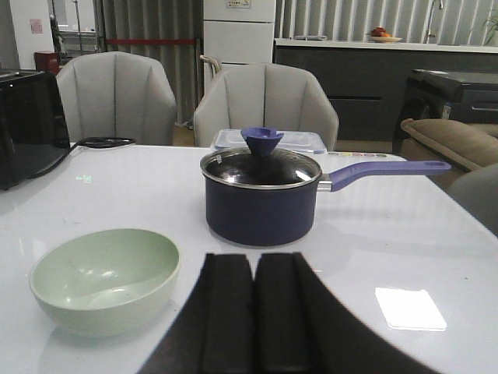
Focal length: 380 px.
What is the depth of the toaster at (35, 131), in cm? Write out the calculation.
Actual span ≈ 19.2 cm
Opposite edges: (35, 71), (35, 174)
Span in pixels = 174 - 71 = 103 px
Depth = focal length * actual span / span in pixels = 380 * 19.2 / 103 = 70.8 cm
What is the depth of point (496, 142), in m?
1.28
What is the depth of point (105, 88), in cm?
156.9
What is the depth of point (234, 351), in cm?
7.6
